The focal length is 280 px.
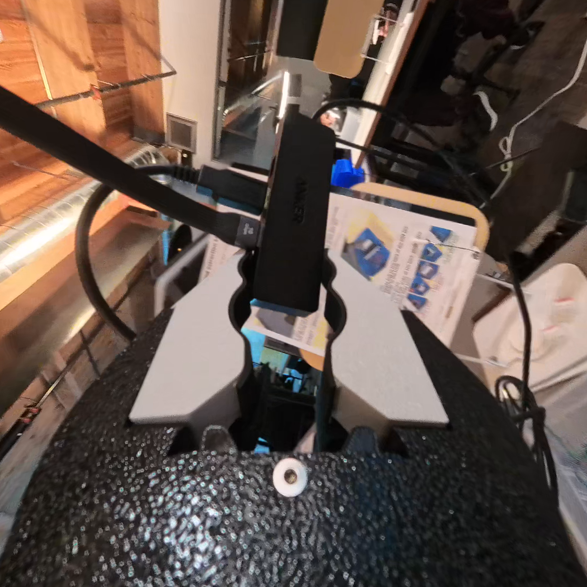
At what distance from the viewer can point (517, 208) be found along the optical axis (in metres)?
0.56

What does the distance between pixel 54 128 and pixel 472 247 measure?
506 mm

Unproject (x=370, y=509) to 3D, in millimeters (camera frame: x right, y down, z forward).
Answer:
(12, 35, 48)

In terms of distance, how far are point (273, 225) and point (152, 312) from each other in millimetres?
5020

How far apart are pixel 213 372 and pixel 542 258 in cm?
67.0

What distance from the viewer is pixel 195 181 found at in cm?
12.3

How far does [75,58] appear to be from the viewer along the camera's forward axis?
2133 millimetres

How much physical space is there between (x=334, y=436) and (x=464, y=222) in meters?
0.37

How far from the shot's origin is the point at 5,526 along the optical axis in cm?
320.1

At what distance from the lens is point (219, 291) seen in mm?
101

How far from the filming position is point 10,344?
1.89 m

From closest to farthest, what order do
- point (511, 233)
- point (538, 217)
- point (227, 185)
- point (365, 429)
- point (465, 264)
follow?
point (365, 429) → point (227, 185) → point (465, 264) → point (538, 217) → point (511, 233)

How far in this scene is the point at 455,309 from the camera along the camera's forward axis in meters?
0.46

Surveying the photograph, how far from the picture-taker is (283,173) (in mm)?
133

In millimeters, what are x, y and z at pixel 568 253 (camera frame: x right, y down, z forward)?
(447, -67, 472)

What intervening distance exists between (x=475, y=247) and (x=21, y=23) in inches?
132.28

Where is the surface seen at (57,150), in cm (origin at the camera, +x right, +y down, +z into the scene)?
(-7.0, -4.3, 8.1)

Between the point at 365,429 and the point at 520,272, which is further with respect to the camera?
the point at 520,272

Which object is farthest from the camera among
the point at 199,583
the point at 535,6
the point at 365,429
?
the point at 535,6

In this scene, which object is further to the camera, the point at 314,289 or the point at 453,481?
the point at 314,289

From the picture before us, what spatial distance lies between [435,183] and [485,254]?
153.9 cm

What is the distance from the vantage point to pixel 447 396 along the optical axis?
0.07m

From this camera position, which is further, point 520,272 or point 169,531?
point 520,272
